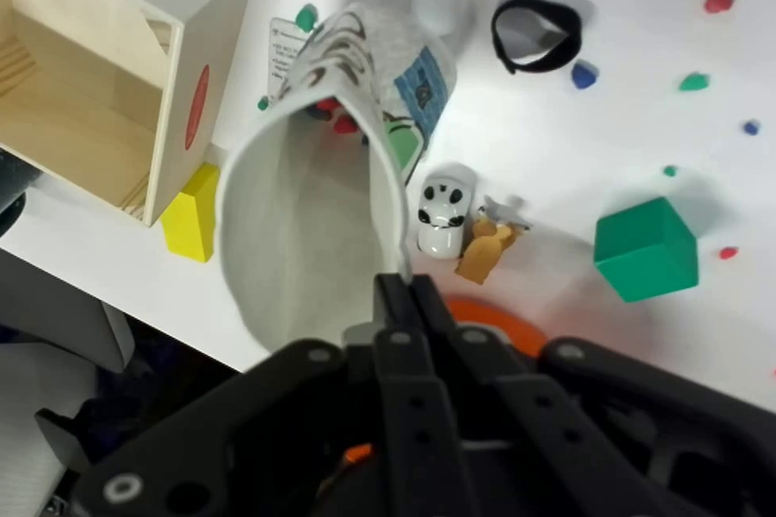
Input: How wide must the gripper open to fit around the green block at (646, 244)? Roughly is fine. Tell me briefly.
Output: Something like 44 mm.
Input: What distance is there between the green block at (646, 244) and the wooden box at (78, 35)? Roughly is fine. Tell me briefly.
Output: I'd say 295 mm.
